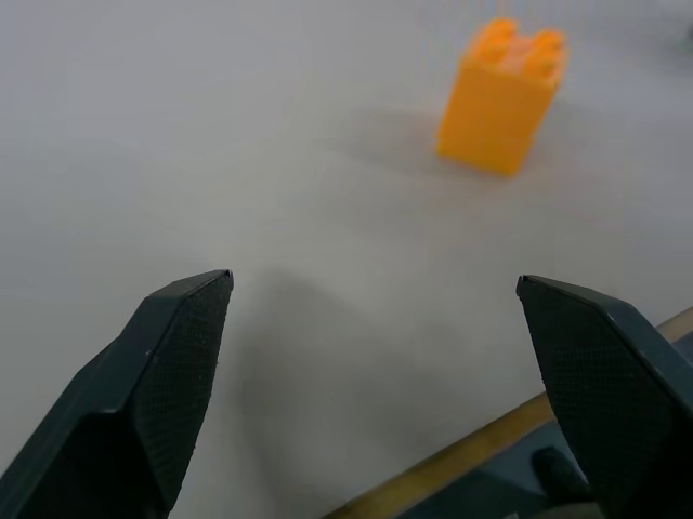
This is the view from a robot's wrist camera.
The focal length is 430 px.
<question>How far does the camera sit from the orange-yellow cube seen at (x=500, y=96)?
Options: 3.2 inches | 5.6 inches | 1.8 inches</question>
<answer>5.6 inches</answer>
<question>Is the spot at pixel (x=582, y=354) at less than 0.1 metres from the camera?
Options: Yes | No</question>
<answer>Yes</answer>
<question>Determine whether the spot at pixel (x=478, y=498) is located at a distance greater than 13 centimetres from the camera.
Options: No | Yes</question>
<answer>No</answer>
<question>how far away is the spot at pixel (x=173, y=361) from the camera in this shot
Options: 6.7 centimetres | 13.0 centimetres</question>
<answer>6.7 centimetres</answer>
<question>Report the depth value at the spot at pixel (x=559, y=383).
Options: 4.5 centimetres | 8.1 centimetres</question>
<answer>8.1 centimetres</answer>
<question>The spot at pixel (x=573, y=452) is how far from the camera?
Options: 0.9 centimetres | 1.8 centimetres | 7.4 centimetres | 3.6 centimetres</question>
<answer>7.4 centimetres</answer>
